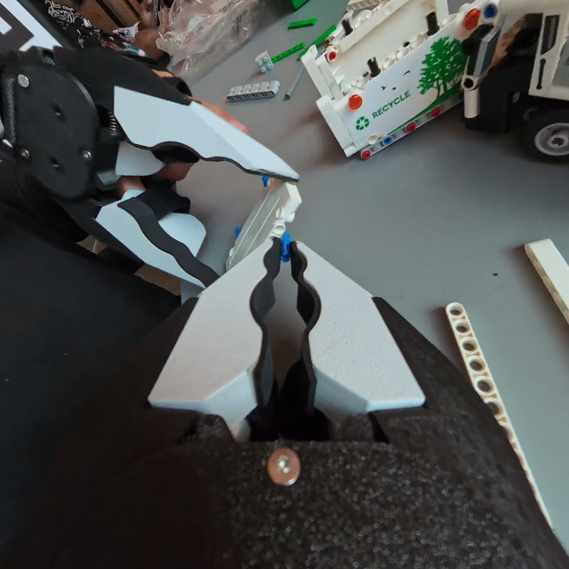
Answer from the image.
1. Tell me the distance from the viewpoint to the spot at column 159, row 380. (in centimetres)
7.0 cm.
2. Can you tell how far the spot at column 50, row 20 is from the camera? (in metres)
0.430 m.
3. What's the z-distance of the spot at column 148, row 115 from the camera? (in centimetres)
14.3 cm.
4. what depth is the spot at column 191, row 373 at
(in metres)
0.071 m.
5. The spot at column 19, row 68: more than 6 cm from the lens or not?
Yes.
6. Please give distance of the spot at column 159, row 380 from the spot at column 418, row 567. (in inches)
2.3 in.
